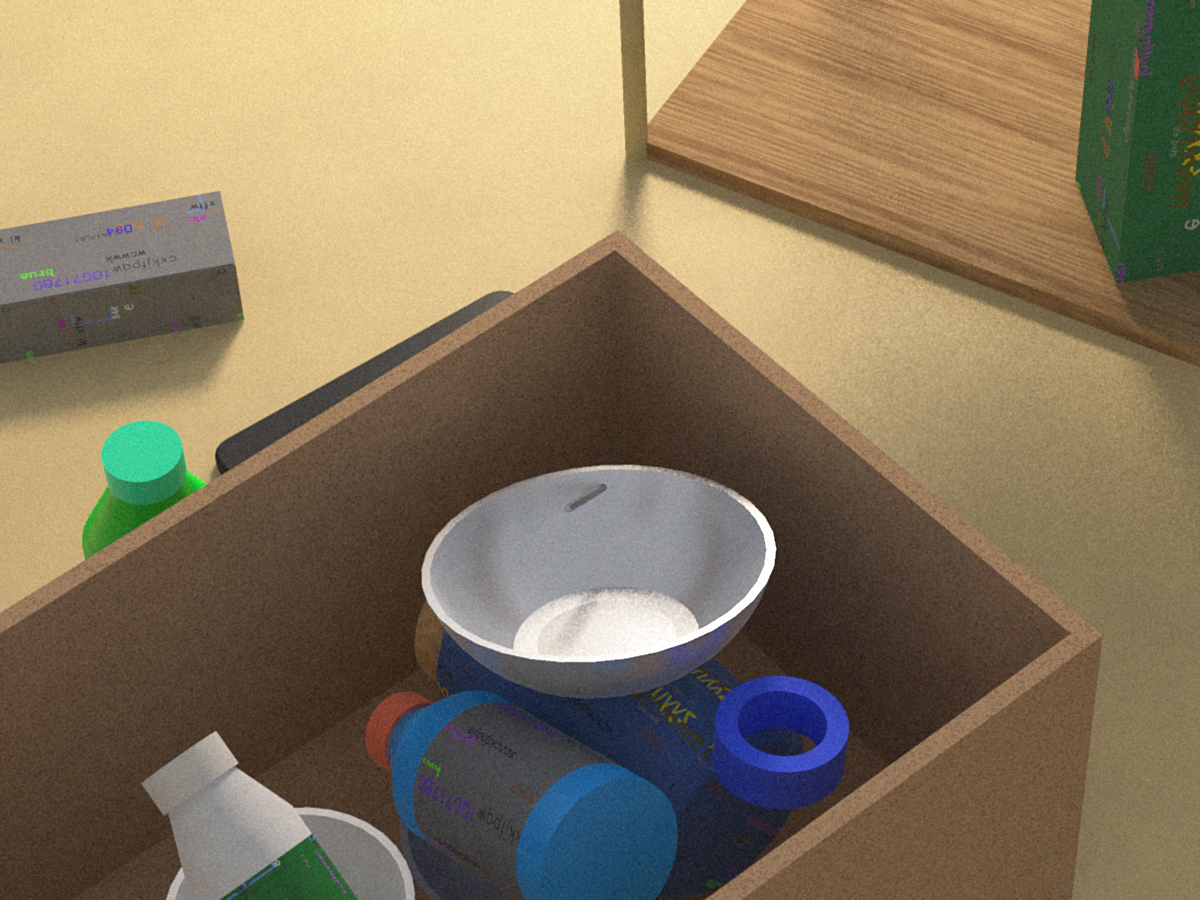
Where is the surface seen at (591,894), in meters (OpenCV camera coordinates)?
(-0.003, 0.154, 1.229)

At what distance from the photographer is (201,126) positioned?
64.80 inches

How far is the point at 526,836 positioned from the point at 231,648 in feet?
0.567

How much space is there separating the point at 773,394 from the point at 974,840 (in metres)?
0.181

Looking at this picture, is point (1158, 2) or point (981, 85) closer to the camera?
point (1158, 2)

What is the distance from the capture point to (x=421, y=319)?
5.122ft

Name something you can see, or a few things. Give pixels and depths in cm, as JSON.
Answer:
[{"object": "bottle", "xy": [522, 799], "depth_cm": 122.7}]

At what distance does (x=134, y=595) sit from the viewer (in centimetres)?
127.6

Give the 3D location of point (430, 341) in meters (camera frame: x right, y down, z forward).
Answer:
(-0.073, -0.047, 1.541)

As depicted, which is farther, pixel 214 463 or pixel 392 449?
pixel 214 463

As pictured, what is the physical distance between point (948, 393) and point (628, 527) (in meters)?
0.244

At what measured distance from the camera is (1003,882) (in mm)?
1291

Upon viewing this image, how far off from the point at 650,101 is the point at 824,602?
365 mm

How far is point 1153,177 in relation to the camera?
59.03 inches

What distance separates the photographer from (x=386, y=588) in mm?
1382

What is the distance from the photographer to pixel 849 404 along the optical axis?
1520 millimetres

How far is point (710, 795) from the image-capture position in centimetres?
127.8

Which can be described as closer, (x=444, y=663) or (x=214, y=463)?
(x=444, y=663)
